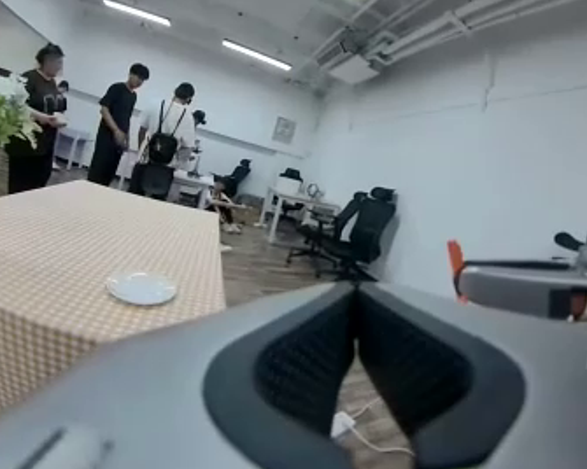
Pixel (368, 256): more than 2 m from the lens or not? Format: JSON Answer: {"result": true}
How far back from the lens is pixel (333, 9) in m? Format: JSON Answer: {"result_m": 2.56}
Which one's further back, pixel (205, 133) or pixel (430, 51)? Format: JSON Answer: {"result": "pixel (205, 133)"}
I'd like to know the distance between pixel (430, 51) and pixel (368, 256). (in m) Format: JSON Answer: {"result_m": 2.69}
How far away does pixel (375, 221) sit from the point where this was shot in m? Format: JSON Answer: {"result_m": 2.88}
